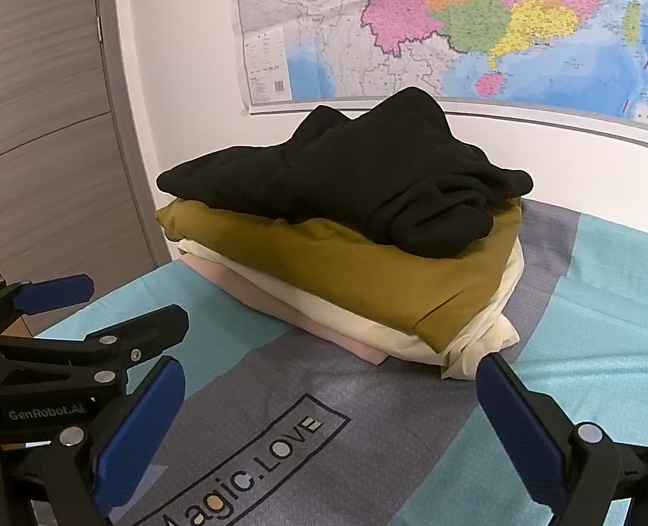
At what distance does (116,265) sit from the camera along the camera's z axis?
1228mm

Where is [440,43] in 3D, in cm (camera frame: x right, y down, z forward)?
(14.3, -27.0, 37.4)

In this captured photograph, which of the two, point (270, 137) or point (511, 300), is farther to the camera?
point (270, 137)

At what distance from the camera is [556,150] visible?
0.312 metres

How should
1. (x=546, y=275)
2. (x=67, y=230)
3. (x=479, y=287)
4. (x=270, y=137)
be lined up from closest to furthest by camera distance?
(x=479, y=287)
(x=546, y=275)
(x=270, y=137)
(x=67, y=230)

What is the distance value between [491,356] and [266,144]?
680 mm

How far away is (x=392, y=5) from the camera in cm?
38.9

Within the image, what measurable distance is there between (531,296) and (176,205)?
40.5 centimetres

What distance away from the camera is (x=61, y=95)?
2.993 ft

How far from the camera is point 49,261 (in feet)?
3.345

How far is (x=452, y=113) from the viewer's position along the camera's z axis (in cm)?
40.8

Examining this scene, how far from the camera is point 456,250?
224 mm

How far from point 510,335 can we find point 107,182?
1.334m

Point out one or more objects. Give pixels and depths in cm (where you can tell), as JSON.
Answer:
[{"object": "grey wooden door", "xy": [26, 100]}, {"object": "black garment", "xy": [357, 177], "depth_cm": 25.1}]

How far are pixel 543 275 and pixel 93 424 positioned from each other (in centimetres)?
35.8

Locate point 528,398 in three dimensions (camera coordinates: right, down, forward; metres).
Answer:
(0.054, 0.036, 0.081)

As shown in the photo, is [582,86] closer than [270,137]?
Yes

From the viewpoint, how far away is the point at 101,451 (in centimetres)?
6.2
